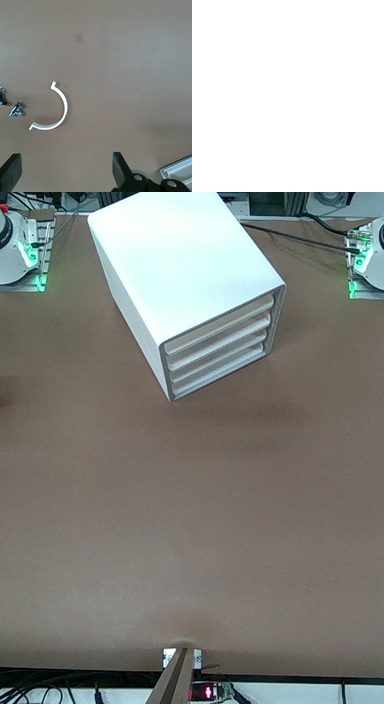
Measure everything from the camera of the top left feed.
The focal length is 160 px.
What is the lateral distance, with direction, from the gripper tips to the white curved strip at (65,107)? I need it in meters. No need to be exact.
Left by 0.03 meters
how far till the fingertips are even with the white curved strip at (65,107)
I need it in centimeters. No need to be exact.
38 centimeters
